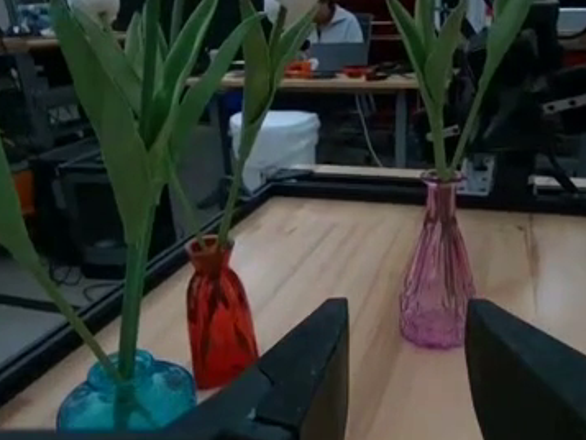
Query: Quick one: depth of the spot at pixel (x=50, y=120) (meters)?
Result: 3.51 metres
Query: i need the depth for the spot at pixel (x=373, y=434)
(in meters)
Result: 0.36 metres
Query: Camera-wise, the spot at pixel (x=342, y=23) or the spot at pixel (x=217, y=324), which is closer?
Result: The spot at pixel (x=217, y=324)
